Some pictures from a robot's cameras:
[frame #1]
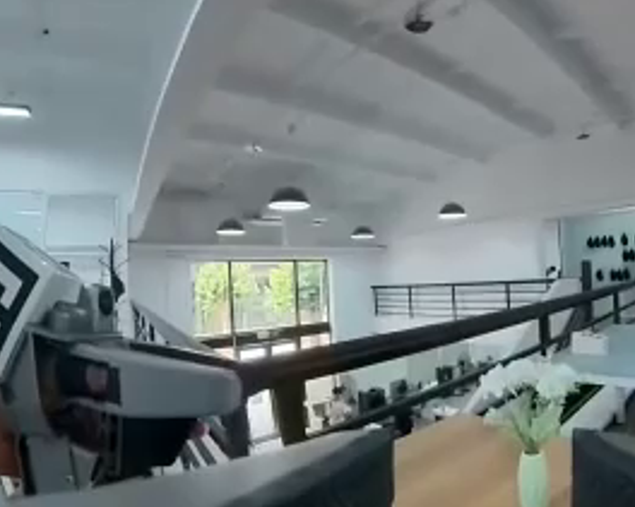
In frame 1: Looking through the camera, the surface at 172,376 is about 0.2 m away.
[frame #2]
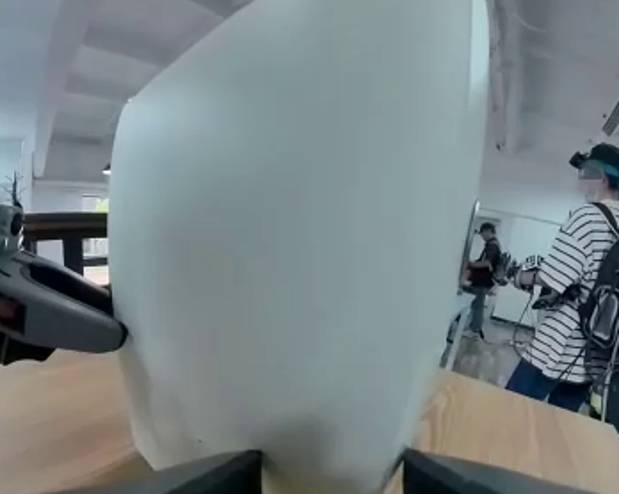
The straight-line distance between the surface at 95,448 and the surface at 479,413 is 0.5 m.
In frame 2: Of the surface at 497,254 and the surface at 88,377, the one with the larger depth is the surface at 497,254.
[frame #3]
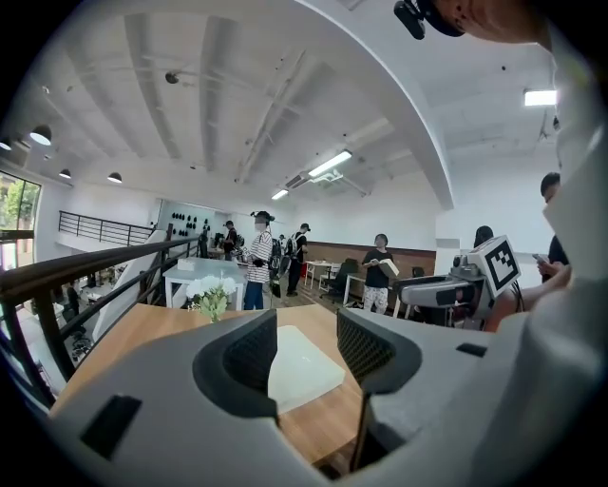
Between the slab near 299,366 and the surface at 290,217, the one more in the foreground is the slab near 299,366.
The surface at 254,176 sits 5.0 m from the camera.
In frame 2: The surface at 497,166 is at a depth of 4.9 m.
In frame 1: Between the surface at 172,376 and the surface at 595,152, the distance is 6.8 m.
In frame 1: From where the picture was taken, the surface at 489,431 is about 0.8 m away.
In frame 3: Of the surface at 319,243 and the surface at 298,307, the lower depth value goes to the surface at 298,307.
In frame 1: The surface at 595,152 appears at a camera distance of 4.8 m.
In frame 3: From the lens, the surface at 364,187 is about 3.7 m away.
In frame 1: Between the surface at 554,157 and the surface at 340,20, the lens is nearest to the surface at 340,20.
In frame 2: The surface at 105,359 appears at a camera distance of 0.4 m.
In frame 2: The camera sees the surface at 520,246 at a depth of 4.6 m.
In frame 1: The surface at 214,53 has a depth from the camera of 1.5 m.
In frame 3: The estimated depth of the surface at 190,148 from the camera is 3.4 m.
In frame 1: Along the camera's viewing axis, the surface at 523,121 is 4.8 m out.
